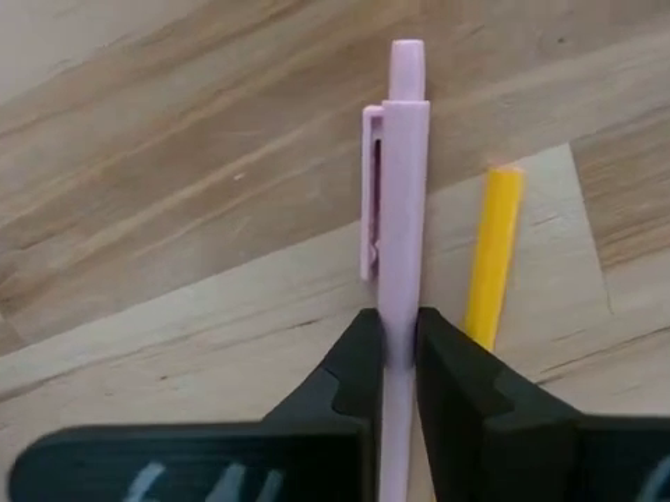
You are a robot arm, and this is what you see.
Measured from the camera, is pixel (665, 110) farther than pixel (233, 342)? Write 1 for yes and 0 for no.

0

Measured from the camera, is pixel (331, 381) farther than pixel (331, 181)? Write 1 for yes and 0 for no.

0

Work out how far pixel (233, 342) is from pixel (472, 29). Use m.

0.090 m.

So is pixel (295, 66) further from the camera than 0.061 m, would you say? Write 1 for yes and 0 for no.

1

